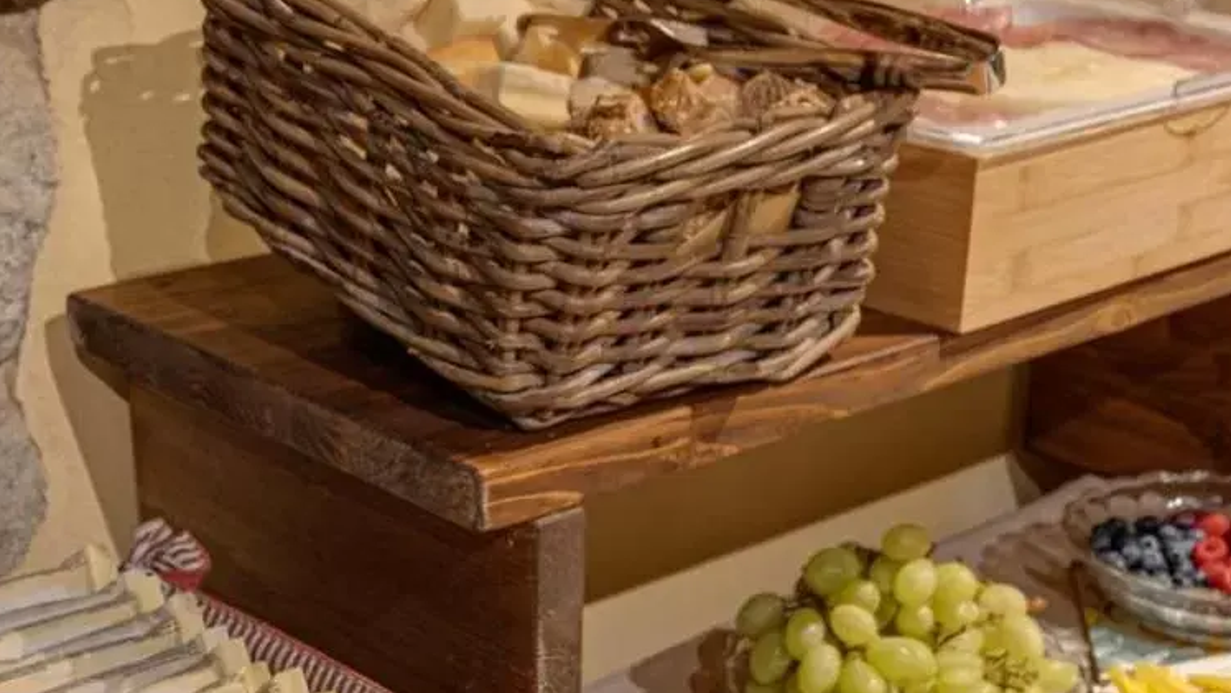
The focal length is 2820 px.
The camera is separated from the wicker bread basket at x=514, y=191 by 1.20 metres.
